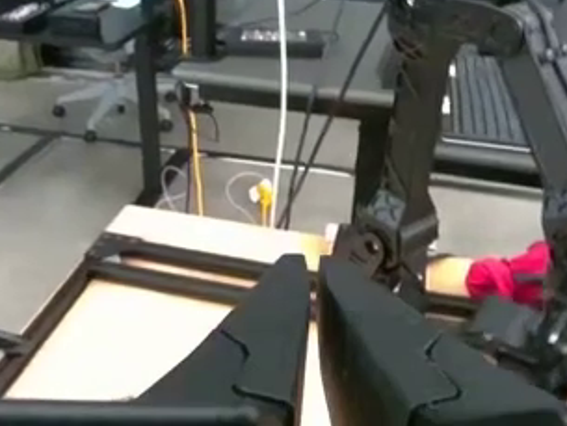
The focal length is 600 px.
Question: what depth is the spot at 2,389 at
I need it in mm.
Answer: 627 mm.

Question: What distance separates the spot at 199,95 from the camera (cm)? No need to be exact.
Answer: 110 cm.

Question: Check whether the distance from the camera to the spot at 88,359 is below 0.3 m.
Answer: No.

